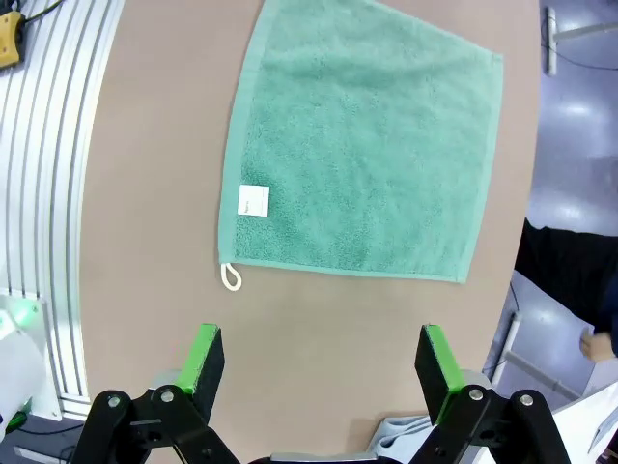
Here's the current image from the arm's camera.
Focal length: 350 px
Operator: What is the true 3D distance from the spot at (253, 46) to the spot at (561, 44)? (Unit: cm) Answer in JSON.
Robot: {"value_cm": 230.9}
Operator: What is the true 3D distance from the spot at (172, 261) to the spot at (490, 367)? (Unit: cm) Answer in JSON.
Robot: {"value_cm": 203.1}
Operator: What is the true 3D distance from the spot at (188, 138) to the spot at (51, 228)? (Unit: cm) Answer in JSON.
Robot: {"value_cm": 28.9}
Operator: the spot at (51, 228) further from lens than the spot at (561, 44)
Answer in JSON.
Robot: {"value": false}
